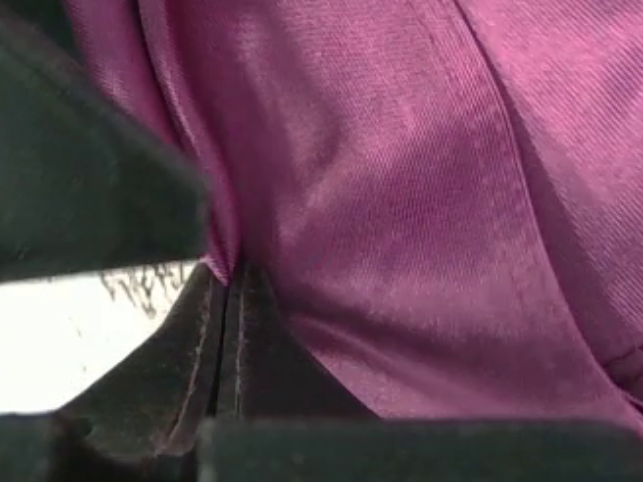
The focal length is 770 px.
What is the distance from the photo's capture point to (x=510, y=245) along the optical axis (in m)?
0.126

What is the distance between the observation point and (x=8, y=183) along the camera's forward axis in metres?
0.091

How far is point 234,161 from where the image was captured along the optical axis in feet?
0.471

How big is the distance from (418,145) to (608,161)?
29 mm

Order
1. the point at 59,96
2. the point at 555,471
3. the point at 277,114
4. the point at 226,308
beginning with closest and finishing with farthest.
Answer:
1. the point at 555,471
2. the point at 59,96
3. the point at 226,308
4. the point at 277,114

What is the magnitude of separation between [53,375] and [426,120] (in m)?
0.150

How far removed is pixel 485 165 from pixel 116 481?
9.2 cm

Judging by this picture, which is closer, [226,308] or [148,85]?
[226,308]

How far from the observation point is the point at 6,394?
0.244 metres

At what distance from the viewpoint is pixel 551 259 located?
0.409 feet

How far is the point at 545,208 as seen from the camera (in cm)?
12.3

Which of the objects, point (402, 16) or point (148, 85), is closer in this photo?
point (402, 16)

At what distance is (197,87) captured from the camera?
0.460 ft

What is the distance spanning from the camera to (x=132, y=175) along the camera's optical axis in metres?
0.095

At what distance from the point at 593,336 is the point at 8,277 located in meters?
0.088

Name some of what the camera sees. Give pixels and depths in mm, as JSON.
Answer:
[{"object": "napkin", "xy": [416, 96], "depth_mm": 125}]

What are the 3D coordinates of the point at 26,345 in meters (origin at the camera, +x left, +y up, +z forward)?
(0.088, -0.031, 0.227)

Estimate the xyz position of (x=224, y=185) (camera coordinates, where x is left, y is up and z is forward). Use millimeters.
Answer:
(18, 11, 143)
